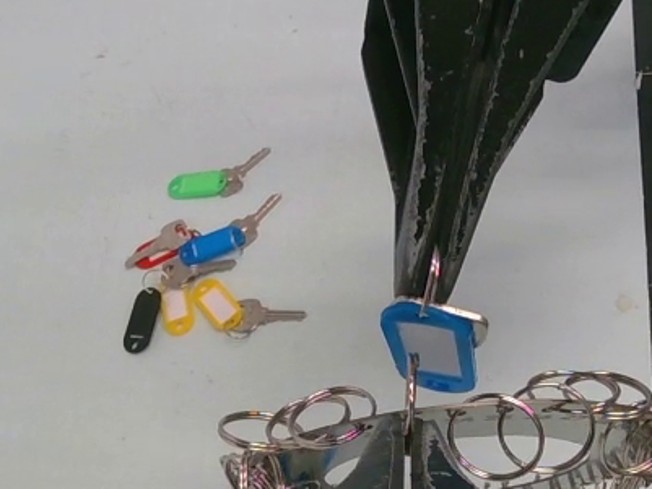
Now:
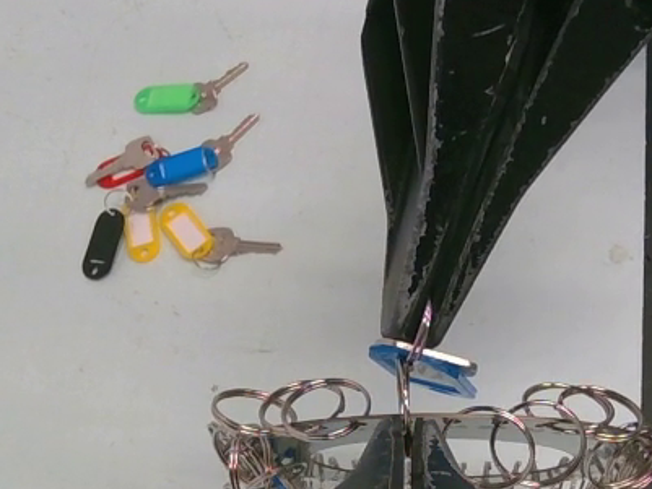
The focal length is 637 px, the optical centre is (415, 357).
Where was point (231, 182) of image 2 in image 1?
[258, 257]
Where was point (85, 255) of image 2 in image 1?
[125, 331]
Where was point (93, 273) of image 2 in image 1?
[133, 348]
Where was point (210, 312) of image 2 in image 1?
[242, 378]
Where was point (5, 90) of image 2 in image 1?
[53, 186]
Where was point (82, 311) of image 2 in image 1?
[123, 383]
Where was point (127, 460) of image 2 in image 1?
out of view
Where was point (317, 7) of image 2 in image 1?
[331, 94]
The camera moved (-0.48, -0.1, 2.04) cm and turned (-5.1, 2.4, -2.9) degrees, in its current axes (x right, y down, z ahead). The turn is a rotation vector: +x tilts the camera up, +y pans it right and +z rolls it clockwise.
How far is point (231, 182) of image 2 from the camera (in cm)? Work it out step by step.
Same point in image 1: (258, 257)
Lens distortion: small
Corrected for the turn = (258, 257) rotated by (5.1, -2.4, 2.9) degrees = (233, 188)
Parallax in y = 188 − 182 = 6 px, too small to triangulate
Depth by eye ≈ 42.4 cm
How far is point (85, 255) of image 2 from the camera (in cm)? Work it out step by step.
Same point in image 1: (125, 331)
Lens distortion: small
Corrected for the turn = (125, 331) rotated by (5.1, -2.4, 2.9) degrees = (93, 257)
Parallax in x = 93 − 85 = 8 px, too small to triangulate
Depth by eye ≈ 41.0 cm
